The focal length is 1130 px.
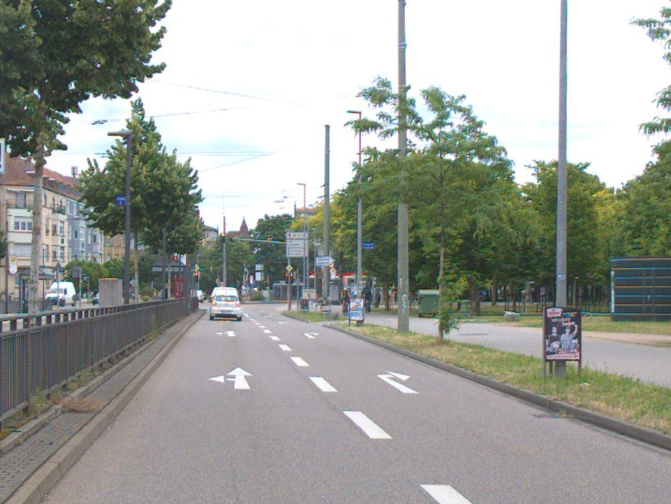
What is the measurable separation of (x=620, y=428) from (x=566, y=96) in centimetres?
751

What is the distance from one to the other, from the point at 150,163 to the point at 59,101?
18.4 meters

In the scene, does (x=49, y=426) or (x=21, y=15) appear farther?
(x=21, y=15)

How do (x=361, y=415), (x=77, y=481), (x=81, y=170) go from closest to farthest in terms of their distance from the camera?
(x=77, y=481), (x=361, y=415), (x=81, y=170)

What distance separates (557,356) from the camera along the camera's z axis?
1944cm

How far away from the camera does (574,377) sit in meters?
18.8

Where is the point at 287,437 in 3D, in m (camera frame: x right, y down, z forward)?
(-0.51, 1.85, 11.80)

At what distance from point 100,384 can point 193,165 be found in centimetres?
1838

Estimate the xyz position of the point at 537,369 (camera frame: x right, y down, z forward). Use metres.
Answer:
(3.71, 2.06, 20.80)

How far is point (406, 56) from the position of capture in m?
40.0

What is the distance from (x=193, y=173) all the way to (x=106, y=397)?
2005 cm

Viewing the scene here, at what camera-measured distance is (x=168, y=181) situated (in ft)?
109

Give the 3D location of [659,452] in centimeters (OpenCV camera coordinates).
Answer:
(324, 192, 1136)

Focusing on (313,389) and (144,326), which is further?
(144,326)

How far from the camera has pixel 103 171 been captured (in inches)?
1325

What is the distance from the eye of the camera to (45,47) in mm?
13490

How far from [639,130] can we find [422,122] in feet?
18.4

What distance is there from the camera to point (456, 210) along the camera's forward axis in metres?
30.8

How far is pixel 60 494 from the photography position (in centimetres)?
793

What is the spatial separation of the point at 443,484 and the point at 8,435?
367 cm

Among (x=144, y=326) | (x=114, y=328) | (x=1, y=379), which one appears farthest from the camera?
(x=144, y=326)

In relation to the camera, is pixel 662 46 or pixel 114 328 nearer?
pixel 114 328

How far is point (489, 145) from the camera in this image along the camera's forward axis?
1230 inches
